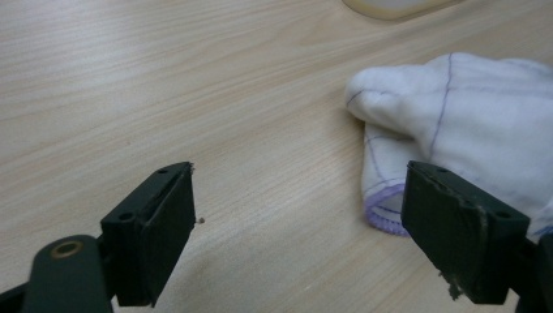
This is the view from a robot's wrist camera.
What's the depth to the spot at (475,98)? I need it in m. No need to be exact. It's about 0.13 metres away.
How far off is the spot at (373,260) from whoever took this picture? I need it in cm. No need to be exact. I'd say 12 centimetres.
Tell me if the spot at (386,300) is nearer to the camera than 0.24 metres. yes
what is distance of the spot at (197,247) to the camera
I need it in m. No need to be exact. Roughly 0.11 metres.
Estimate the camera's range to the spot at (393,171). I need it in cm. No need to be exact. That's 12 centimetres.
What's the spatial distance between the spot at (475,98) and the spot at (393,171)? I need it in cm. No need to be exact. Roughly 5 centimetres.
